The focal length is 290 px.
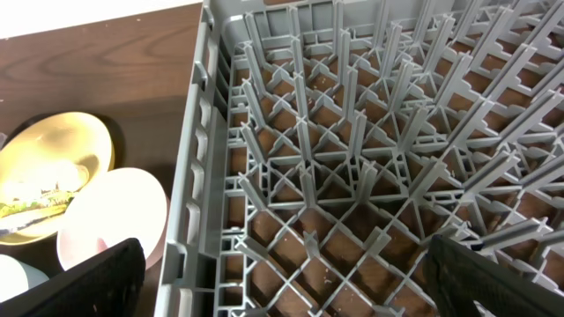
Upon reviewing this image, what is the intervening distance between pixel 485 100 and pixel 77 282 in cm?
29.9

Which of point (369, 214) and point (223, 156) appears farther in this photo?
point (223, 156)

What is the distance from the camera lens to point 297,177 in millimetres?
327

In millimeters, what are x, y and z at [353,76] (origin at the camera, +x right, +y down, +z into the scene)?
(75, -81, 287)

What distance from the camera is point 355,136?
0.929 feet

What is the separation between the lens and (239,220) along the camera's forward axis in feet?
1.049

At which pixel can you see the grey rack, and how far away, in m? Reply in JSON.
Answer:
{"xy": [353, 158], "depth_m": 0.324}

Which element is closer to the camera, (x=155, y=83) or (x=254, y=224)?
(x=254, y=224)

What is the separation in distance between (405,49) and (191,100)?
287mm

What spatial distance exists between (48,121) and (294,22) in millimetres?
378

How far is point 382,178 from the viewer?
1.026 feet

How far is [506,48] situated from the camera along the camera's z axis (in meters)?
0.366

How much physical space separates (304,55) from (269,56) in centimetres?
5.1

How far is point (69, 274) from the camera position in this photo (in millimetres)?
69

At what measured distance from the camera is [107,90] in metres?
0.451

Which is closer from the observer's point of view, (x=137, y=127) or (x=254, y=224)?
(x=254, y=224)

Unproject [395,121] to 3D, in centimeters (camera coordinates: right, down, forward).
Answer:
(13.5, -4.1, 33.2)

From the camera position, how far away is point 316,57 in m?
0.411
